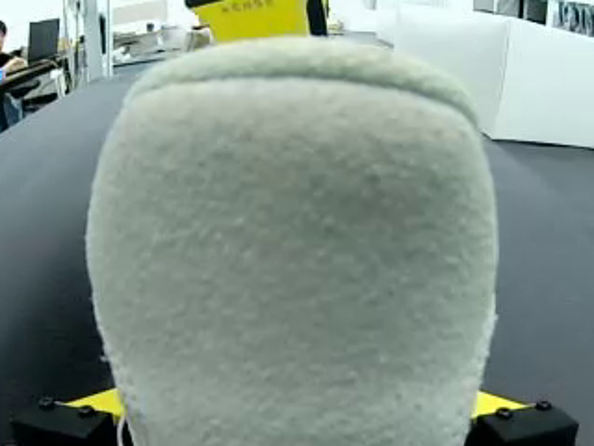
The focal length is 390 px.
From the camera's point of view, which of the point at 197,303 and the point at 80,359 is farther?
the point at 80,359

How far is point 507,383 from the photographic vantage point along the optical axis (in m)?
0.132

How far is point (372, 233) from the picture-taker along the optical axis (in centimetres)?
4.9

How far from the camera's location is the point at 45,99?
4021 millimetres

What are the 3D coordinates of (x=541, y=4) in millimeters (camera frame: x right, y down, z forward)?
(2748, -2516, 3278)

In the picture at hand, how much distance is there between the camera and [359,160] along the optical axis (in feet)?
0.155

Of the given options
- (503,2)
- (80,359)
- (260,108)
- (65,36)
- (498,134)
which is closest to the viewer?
(260,108)

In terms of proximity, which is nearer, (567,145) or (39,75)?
(567,145)

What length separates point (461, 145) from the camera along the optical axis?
5.0 centimetres

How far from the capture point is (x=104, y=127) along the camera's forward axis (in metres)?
0.438

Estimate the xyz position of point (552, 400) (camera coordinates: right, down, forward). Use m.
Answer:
(0.104, 0.071, 0.122)

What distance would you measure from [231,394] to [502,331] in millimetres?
151

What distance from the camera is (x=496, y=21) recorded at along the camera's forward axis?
1.120 ft

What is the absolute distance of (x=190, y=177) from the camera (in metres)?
0.048

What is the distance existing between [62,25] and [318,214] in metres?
2.240

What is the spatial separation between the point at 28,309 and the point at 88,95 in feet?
2.037

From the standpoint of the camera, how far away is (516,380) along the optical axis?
13.3 cm

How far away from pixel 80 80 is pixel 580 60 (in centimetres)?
218.0

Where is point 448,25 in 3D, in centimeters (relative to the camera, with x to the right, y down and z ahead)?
(20.2, -26.8, 45.0)

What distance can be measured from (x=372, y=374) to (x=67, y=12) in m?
2.165

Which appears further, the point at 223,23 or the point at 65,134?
the point at 65,134

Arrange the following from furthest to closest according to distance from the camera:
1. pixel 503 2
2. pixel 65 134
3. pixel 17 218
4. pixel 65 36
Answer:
1. pixel 503 2
2. pixel 65 36
3. pixel 65 134
4. pixel 17 218

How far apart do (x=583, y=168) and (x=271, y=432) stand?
44.6 centimetres
